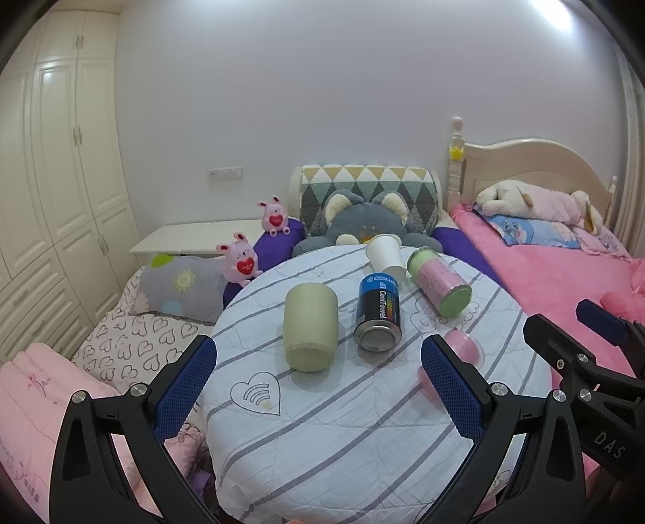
the blue-black can near x=377, y=331 grip opening = 5.8 cm
camera proximity the green lid near x=458, y=297 vs the pale green cup near x=310, y=328 = The pale green cup
camera-nearest of the blue-black can near x=377, y=331 and the white paper cup near x=383, y=248 = The blue-black can
width of the pale green cup near x=310, y=328 in scene = 7.0 cm
the striped cloth near x=350, y=443 camera distance = 21.2 cm
